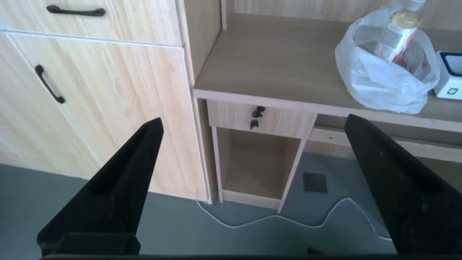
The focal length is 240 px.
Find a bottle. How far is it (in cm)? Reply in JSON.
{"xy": [398, 32], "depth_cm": 55.6}
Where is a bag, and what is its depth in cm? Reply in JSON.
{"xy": [384, 87], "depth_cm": 48.7}
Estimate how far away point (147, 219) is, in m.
1.02
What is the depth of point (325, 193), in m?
1.11
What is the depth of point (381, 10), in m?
0.64
